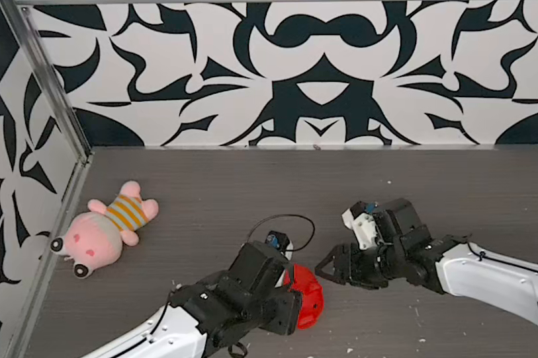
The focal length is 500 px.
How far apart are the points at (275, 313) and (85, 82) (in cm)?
73.3
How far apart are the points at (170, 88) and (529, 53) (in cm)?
79.6
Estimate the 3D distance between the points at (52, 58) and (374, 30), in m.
0.687
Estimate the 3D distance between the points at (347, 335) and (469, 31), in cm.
66.9
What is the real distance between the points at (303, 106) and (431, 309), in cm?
53.5
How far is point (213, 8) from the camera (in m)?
0.985
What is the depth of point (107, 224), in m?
1.004
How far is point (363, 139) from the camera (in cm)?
124.4
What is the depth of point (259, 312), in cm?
68.6
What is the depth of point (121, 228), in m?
1.019
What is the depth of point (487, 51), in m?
1.079
